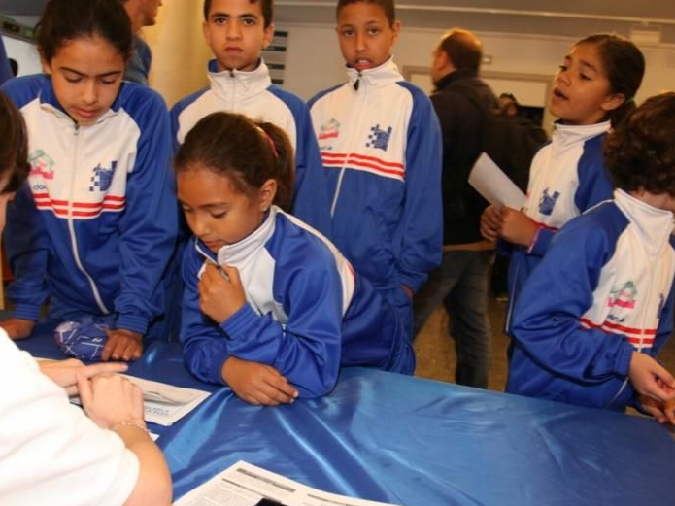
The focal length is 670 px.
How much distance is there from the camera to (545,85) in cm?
1013

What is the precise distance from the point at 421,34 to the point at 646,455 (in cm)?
973

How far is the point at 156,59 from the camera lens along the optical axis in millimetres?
4060

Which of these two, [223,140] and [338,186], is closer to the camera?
[223,140]

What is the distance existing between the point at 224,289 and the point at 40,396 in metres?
0.74

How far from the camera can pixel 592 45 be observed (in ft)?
7.15

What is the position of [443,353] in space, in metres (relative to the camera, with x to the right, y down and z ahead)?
(0.70, 0.67, 4.50)

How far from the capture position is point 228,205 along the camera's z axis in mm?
1488

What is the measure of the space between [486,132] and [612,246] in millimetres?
1493

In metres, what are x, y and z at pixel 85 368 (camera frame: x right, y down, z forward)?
(-0.45, 0.21, 1.17)

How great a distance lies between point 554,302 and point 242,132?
0.85m

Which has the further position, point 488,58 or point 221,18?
point 488,58

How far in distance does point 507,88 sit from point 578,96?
8.54 metres

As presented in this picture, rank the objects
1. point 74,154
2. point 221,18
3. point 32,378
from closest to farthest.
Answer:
point 32,378, point 74,154, point 221,18

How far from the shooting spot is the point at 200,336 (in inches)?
63.1

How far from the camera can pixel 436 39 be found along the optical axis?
1030 centimetres

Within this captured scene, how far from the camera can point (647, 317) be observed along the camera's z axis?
5.79 ft

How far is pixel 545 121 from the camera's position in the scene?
10096 millimetres

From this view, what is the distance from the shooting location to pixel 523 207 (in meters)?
2.33

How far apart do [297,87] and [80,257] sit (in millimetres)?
9495

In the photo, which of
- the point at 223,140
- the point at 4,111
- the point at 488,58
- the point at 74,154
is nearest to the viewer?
the point at 4,111

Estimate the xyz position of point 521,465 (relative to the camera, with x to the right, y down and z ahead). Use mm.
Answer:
(337, 393, 1256)

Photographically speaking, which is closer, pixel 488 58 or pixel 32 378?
pixel 32 378
